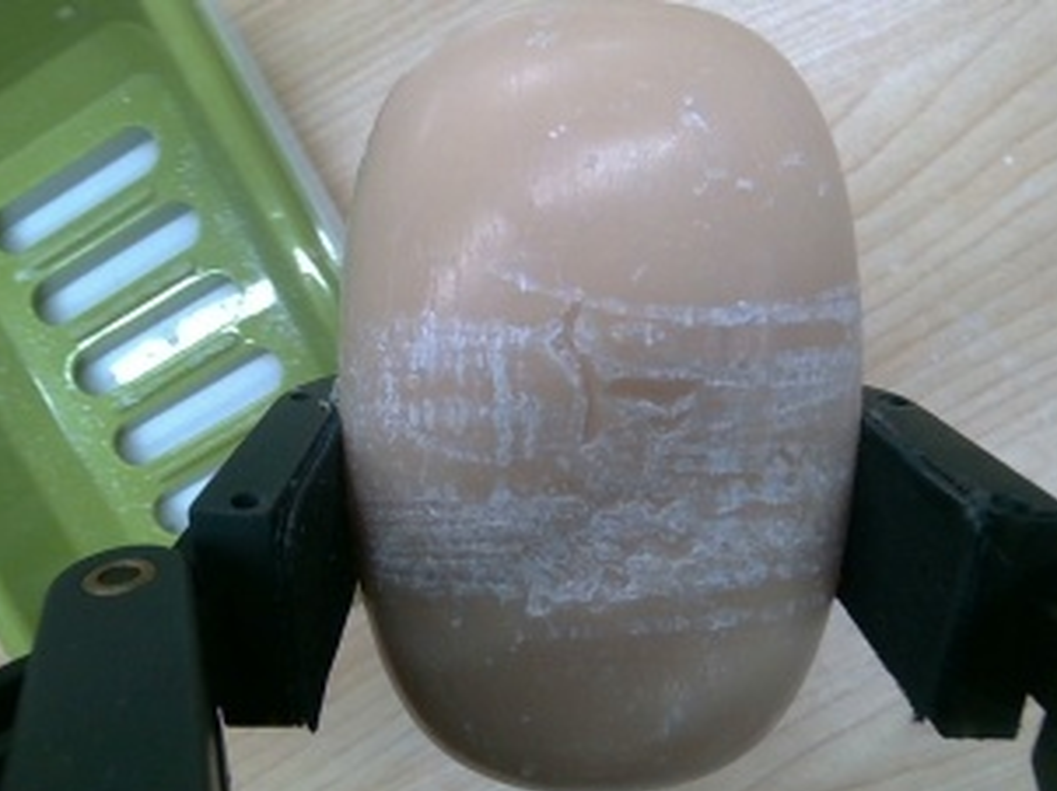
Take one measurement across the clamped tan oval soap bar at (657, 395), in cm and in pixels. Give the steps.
Physical size ≈ 5.4 cm
Opposite edges: (341, 395), (859, 395)
Apparent size = 859 - 341 = 518 px
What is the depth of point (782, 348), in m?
0.073
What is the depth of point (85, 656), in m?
0.059
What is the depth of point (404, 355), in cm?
7.4
